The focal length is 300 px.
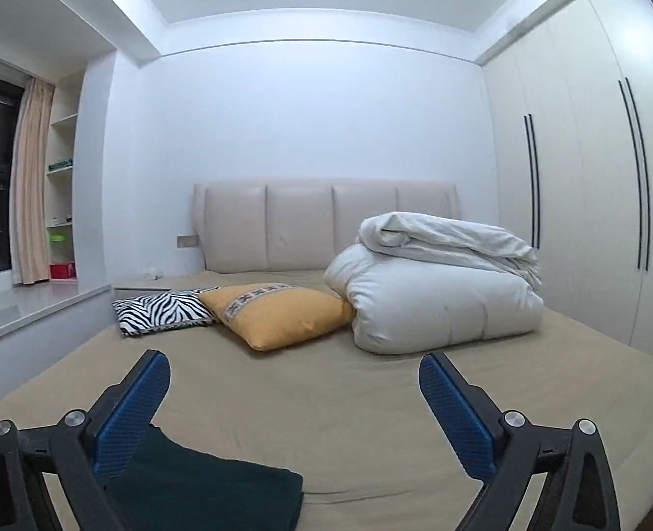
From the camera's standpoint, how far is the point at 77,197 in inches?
63.66

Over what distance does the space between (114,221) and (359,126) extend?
1936 millimetres

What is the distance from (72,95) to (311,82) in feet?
7.011

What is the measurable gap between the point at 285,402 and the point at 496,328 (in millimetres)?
621

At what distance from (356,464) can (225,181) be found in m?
2.017

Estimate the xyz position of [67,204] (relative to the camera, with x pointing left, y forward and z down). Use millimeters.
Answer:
(2144, 1803, -524)

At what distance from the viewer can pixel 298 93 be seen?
1.993 meters

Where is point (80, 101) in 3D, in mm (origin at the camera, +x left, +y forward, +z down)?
(1886, 1515, -1320)

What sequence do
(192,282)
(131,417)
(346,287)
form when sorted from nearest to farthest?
1. (131,417)
2. (346,287)
3. (192,282)

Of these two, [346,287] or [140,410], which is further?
[346,287]

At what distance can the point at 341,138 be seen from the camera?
2.063 meters

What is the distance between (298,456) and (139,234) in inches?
85.87

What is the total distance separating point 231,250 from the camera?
1.949m

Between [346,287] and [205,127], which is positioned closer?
[346,287]

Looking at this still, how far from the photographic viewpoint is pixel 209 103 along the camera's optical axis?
1.941m

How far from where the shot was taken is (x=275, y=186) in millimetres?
1990

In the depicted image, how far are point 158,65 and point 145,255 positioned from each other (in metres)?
1.640

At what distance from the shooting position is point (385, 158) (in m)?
2.104

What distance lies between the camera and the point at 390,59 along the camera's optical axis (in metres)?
2.013

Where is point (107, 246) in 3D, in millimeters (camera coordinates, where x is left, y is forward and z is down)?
(1537, 1725, -142)

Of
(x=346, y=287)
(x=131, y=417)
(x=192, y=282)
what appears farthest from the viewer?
(x=192, y=282)

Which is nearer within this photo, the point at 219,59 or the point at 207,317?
the point at 207,317

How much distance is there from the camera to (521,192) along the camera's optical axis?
6.235 ft
